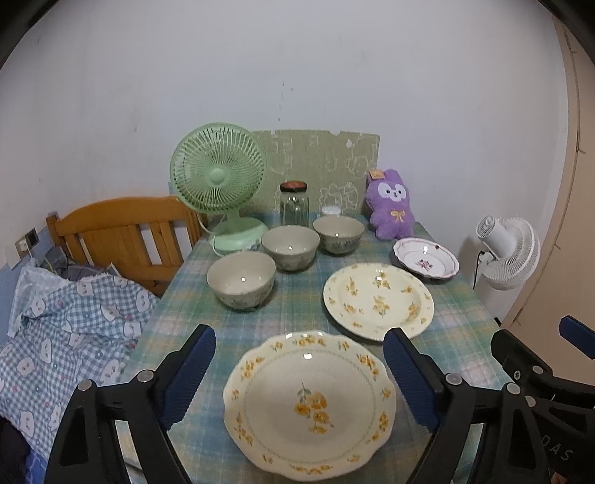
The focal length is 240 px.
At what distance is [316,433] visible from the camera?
219 millimetres

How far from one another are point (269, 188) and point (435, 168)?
56.7cm

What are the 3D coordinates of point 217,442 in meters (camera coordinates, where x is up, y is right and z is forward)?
(-0.248, -0.102, 0.206)

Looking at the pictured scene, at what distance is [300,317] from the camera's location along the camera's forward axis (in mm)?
407

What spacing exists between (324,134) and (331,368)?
61.4 cm

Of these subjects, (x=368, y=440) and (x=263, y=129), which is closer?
(x=368, y=440)

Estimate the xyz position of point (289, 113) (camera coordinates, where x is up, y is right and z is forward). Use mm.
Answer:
(378, -24, 624)

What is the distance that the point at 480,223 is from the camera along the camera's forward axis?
2.191 ft

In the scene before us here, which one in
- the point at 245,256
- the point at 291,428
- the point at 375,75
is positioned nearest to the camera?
the point at 291,428

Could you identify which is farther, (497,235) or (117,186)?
(117,186)

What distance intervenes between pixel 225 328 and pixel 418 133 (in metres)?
0.760

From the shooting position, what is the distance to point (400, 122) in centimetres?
62.4

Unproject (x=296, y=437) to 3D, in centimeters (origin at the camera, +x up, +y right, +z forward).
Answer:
(-23.1, -0.2, 21.4)

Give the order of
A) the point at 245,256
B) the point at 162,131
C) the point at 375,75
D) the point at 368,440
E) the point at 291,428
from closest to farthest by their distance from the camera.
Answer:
1. the point at 368,440
2. the point at 291,428
3. the point at 245,256
4. the point at 375,75
5. the point at 162,131

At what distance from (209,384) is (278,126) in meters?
0.658

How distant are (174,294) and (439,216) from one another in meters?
0.884

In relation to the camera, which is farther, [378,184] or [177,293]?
[378,184]

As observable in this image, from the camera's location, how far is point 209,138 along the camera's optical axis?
17.15 inches

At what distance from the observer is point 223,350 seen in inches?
13.40

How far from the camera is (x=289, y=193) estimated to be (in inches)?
24.05

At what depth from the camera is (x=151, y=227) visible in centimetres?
76.7

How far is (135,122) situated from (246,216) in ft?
1.757

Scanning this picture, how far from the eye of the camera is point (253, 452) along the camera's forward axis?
17.9 cm
